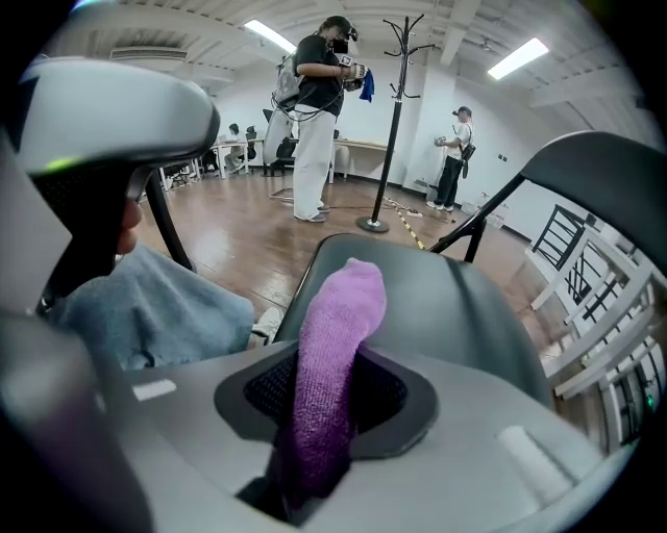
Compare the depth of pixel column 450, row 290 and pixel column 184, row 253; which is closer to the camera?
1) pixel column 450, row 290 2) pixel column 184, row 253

1

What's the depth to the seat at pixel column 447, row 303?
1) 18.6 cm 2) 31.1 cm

1

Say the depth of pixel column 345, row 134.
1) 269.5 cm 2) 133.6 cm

1

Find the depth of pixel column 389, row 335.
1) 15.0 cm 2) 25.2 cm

1

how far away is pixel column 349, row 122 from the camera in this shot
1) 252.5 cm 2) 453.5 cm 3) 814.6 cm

1

